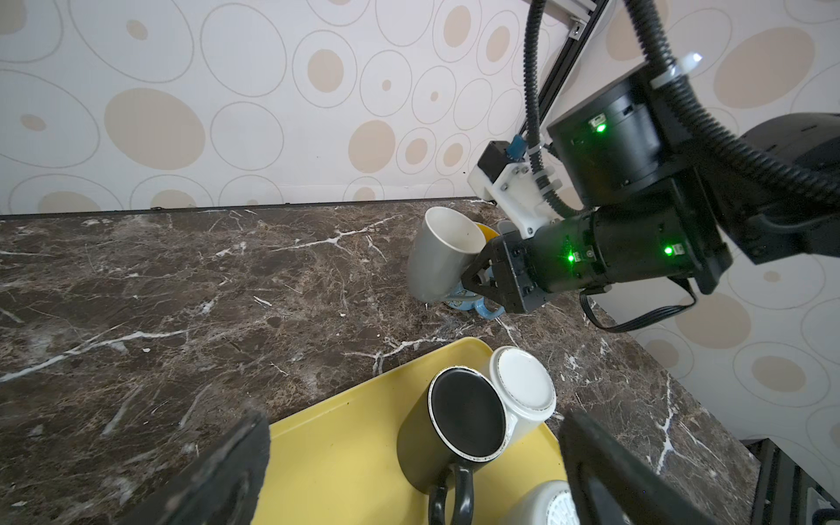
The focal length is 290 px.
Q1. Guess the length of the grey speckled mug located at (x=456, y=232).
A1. about 11.8 centimetres

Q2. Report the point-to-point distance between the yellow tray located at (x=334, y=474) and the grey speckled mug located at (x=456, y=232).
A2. about 28.3 centimetres

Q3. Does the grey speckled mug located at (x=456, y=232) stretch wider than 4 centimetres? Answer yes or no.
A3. yes

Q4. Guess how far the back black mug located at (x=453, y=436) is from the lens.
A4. about 24.5 centimetres

